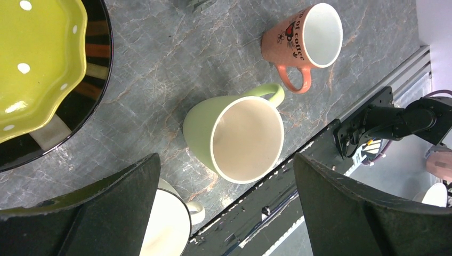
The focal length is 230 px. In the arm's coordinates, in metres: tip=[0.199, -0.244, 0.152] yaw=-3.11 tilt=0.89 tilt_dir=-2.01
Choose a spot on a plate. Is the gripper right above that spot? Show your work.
Plate: pixel (27, 146)
Where the gripper would land: (168, 131)
Offset right in the picture ≈ -0.125 m
Offset up in the picture ≈ -0.001 m
Picture right, in the arm's axes = (cos(yaw), sin(yaw)) = (cos(-3.11), sin(-3.11)) = (-1.000, -0.032)
Picture up, in the arm's axes = (-sin(yaw), cos(yaw)) = (0.032, -1.000)
Move = offset right × picture right + offset up × picture up = -0.125 × (-1.000, -0.032) + (-0.001) × (0.032, -1.000) = (0.125, 0.005) m
New position = tip + move = (0.199, -0.244) + (0.125, 0.005) = (0.324, -0.239) m
Distance to move = √(0.125² + 0.005²) = 0.125 m
Lined up (within 0.02 m)? 0.125 ≥ 0.02, so no
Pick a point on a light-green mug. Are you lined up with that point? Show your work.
Light-green mug: pixel (233, 124)
Where the gripper would land: (168, 131)
Offset right in the picture ≈ 0.073 m
Offset up in the picture ≈ 0.008 m
Picture right, in the arm's axes = (cos(yaw), sin(yaw)) = (cos(-3.11), sin(-3.11)) = (-1.000, -0.032)
Picture up, in the arm's axes = (-sin(yaw), cos(yaw)) = (0.032, -1.000)
Move = offset right × picture right + offset up × picture up = 0.073 × (-1.000, -0.032) + 0.008 × (0.032, -1.000) = (-0.073, -0.010) m
New position = tip + move = (0.199, -0.244) + (-0.073, -0.010) = (0.126, -0.254) m
Distance to move = √((-0.073)² + (-0.010)²) = 0.074 m
Lined up (within 0.02 m)? 0.074 ≥ 0.02, so no
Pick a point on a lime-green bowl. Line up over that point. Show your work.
Lime-green bowl: pixel (42, 24)
Where the gripper would land: (168, 131)
Offset right in the picture ≈ -0.106 m
Offset up in the picture ≈ 0.098 m
Picture right, in the arm's axes = (cos(yaw), sin(yaw)) = (cos(-3.11), sin(-3.11)) = (-1.000, -0.032)
Picture up, in the arm's axes = (-sin(yaw), cos(yaw)) = (0.032, -1.000)
Move = offset right × picture right + offset up × picture up = -0.106 × (-1.000, -0.032) + 0.098 × (0.032, -1.000) = (0.109, -0.095) m
New position = tip + move = (0.199, -0.244) + (0.109, -0.095) = (0.308, -0.339) m
Distance to move = √(0.109² + (-0.095)²) = 0.145 m
Lined up before the move (within 0.02 m)? 0.145 ≥ 0.02, so no
